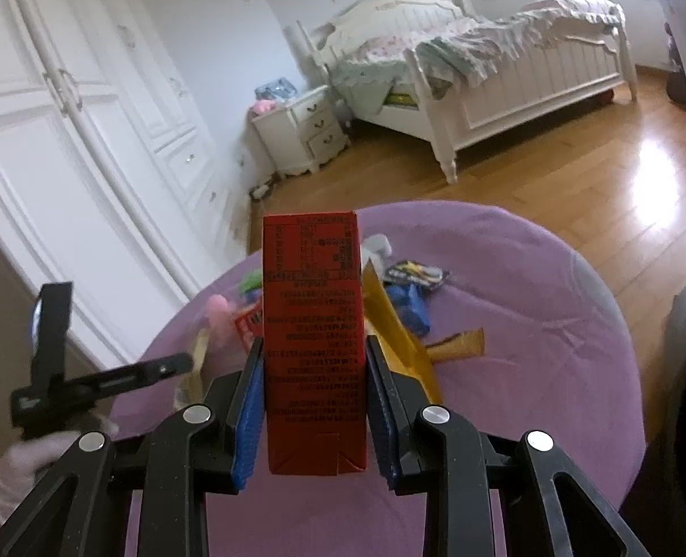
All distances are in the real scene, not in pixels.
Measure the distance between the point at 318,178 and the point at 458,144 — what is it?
122.3cm

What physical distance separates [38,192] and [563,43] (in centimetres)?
249.3

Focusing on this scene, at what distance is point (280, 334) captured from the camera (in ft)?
0.360

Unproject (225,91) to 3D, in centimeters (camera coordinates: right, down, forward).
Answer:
(-96.1, -157.7, 254.6)

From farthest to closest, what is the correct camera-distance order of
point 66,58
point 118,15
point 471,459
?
1. point 118,15
2. point 66,58
3. point 471,459

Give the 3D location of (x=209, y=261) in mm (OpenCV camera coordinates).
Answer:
(-493, -61, 1237)

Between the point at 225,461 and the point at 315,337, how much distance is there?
50mm

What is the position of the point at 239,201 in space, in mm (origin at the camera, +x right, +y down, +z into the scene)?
(-688, -517, 2257)

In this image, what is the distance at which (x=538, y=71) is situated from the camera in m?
1.518

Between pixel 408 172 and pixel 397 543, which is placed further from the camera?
pixel 408 172

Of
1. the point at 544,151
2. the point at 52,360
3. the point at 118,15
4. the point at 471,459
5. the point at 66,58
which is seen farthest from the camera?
the point at 544,151

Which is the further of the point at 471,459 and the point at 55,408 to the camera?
the point at 55,408

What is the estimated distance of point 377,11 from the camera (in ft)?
9.473

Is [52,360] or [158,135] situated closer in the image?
[52,360]

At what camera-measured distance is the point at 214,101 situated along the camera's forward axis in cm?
248.3

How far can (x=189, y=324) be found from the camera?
0.484 meters

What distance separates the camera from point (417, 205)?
0.492 m

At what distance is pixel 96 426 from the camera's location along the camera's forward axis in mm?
202

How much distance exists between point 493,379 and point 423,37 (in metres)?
3.576

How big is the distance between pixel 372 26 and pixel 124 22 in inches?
103.26

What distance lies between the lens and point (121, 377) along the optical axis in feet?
0.725

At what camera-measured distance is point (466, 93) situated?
1509 mm

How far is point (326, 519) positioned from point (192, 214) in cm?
126.0
